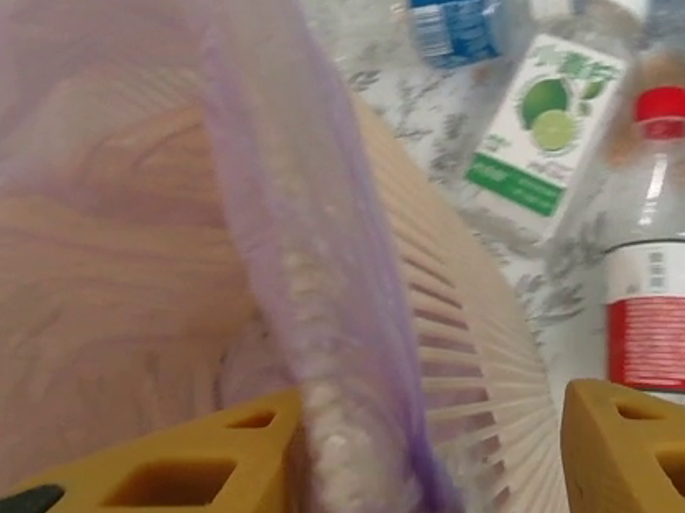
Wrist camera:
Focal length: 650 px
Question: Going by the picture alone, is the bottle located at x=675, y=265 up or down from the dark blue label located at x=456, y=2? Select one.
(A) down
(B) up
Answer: (A)

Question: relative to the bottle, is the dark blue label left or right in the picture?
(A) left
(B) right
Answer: (A)

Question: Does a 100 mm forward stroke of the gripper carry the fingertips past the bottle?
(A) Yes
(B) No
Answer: (B)

